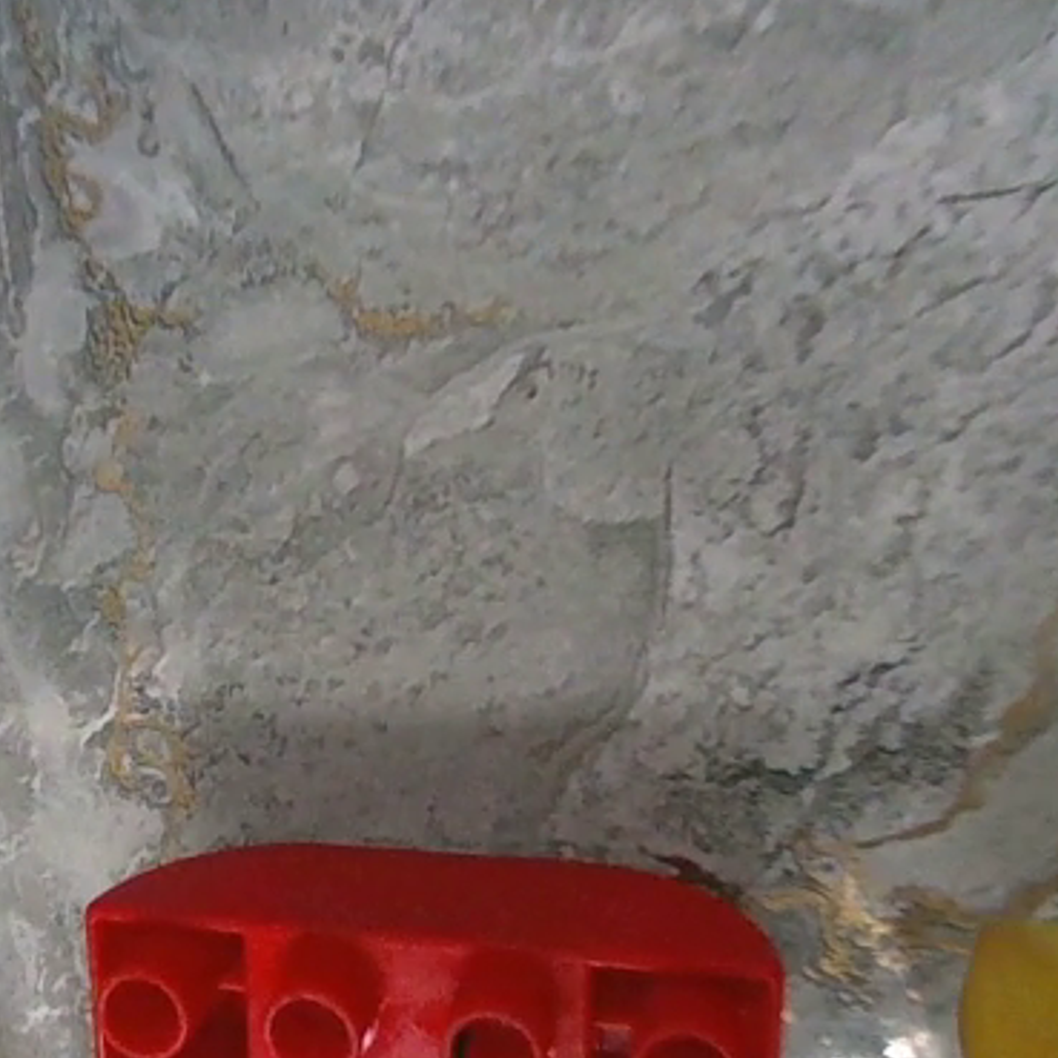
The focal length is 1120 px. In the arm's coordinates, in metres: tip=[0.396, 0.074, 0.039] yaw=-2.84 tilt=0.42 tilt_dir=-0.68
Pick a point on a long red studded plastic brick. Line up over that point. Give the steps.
Long red studded plastic brick: at (362, 1045)
Going straight down, the gripper lands at: (449, 966)
Gap right in the image ~ -0.007 m
Gap up in the image ~ -0.007 m
Image right, in the arm's axes = (cos(yaw), sin(yaw)) = (cos(-2.84), sin(-2.84)) = (-0.955, -0.297)
Image up, in the arm's axes = (-sin(yaw), cos(yaw)) = (0.297, -0.955)
Move = gap right * image right + gap up * image up = -0.007 * (-0.955, -0.297) + (-0.007) * (0.297, -0.955) = (0.005, 0.009) m
Goal = tip + move = (0.396, 0.074) + (0.005, 0.009) = (0.401, 0.083) m
Length of the move = sqrt(0.005**2 + 0.009**2) = 0.010 m
Lined up before the move (within 0.02 m)? 0.010 < 0.02, so yes
